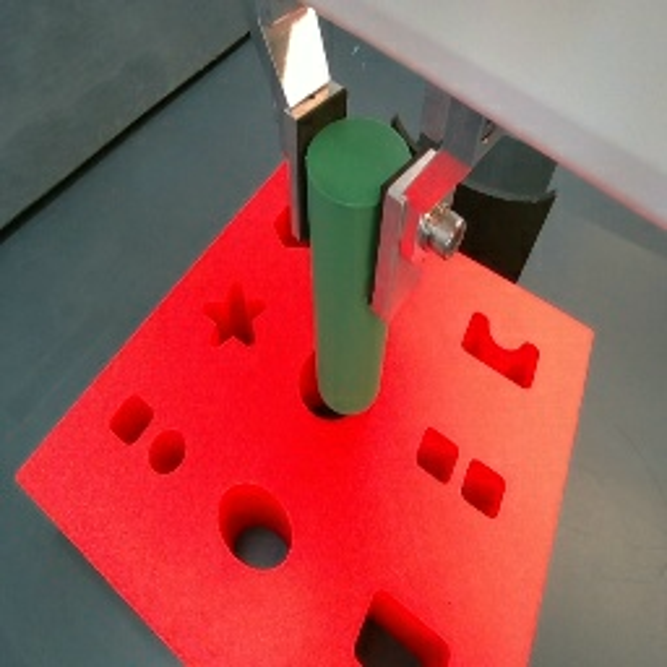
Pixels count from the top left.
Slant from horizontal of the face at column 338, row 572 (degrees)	1°
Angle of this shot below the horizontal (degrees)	53°
